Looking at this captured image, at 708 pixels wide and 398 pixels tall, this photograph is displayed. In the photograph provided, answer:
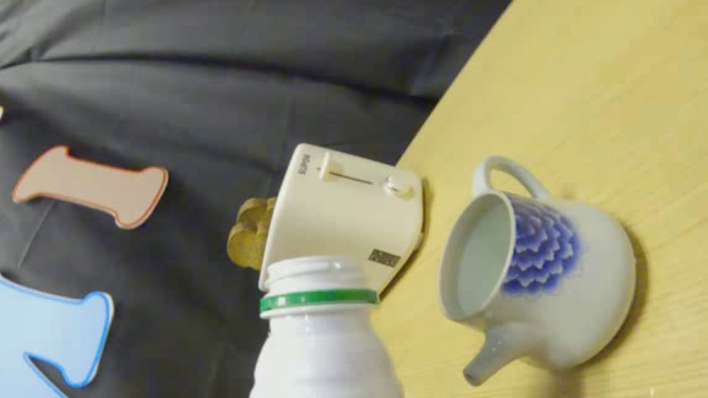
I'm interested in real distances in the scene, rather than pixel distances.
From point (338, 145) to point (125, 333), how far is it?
52.3cm

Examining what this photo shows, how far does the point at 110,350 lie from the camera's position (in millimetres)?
441

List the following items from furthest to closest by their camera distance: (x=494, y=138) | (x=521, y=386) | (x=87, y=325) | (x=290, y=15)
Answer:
(x=290, y=15) → (x=87, y=325) → (x=494, y=138) → (x=521, y=386)

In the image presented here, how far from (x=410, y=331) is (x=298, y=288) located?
29.6cm

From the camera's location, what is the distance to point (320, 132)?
74.0 cm

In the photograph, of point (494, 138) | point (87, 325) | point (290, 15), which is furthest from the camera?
point (290, 15)

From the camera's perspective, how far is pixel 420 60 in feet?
2.20

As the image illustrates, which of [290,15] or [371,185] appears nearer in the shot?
[371,185]

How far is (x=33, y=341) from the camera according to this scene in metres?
0.40

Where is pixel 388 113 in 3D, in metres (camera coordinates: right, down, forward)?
(0.067, -0.188, 0.732)

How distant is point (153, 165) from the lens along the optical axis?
674mm

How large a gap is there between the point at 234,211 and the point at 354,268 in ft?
1.89

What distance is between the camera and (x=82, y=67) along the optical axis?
0.75 m

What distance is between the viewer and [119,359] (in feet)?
1.44

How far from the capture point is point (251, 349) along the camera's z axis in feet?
1.68

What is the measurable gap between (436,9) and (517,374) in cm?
68.1

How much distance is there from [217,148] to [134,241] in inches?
10.46

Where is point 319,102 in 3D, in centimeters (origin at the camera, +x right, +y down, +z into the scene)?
(-6.2, -21.4, 73.2)

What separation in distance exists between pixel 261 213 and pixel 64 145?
0.55m

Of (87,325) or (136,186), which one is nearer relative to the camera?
(87,325)

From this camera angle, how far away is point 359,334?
10.2cm

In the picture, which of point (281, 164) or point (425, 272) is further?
point (281, 164)

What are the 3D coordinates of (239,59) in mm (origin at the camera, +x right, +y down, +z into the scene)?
(-197, -302, 660)
